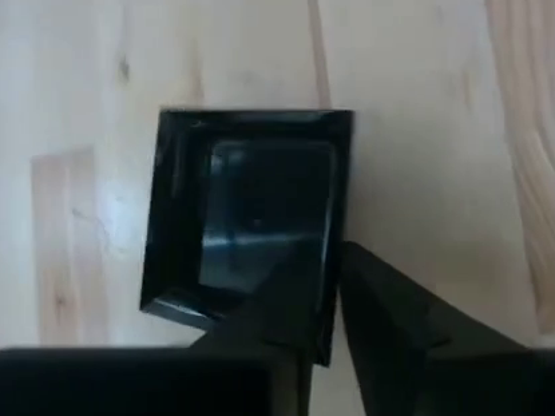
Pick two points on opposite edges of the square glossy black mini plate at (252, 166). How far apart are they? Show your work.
Actual size ≈ 5.1 cm
Edge pixels: (148, 219), (341, 238)
Size in the image = sqrt((341 - 148)^2 + (238 - 219)^2) = 194 px
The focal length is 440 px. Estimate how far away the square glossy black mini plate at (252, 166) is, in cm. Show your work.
Distance = focal length * actual size / size in the image = 440 * 5.1 / 194 = 11.6 cm
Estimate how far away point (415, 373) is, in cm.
6.0
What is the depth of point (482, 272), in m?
0.102
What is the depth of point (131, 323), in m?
0.148
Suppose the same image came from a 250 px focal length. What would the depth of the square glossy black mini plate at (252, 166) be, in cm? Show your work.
Distance = focal length * actual size / size in the image = 250 * 5.1 / 194 = 6.6 cm
